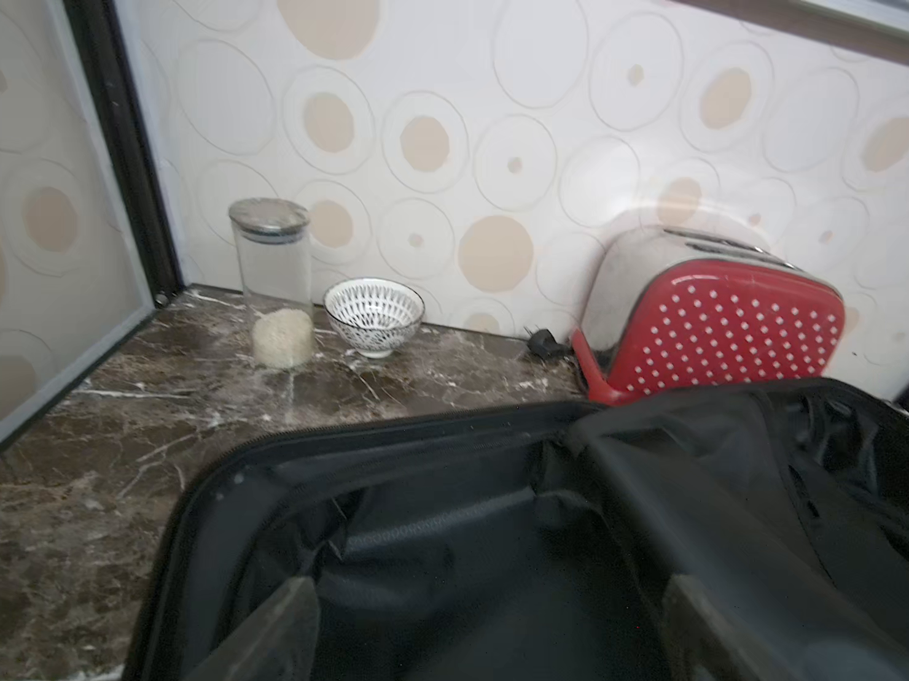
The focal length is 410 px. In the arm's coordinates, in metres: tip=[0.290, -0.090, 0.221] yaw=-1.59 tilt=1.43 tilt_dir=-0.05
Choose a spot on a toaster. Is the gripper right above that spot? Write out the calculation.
Toaster: at (704, 313)
Spot straight below the gripper: below the image
Offset right in the image ≈ 0.249 m
Offset up in the image ≈ 0.339 m
Image right, in the arm's axes = (cos(yaw), sin(yaw)) = (cos(-1.59), sin(-1.59)) = (-0.019, -1.000)
Image up, in the arm's axes = (-sin(yaw), cos(yaw)) = (1.000, -0.019)
Move = offset right × image right + offset up × image up = 0.249 × (-0.019, -1.000) + 0.339 × (1.000, -0.019) = (0.334, -0.255) m
Target = tip + move = (0.290, -0.090) + (0.334, -0.255) = (0.624, -0.345) m
Length of the move = √(0.334² + (-0.255)²) = 0.420 m
Lined up (within 0.02 m)? 0.420 ≥ 0.02, so no
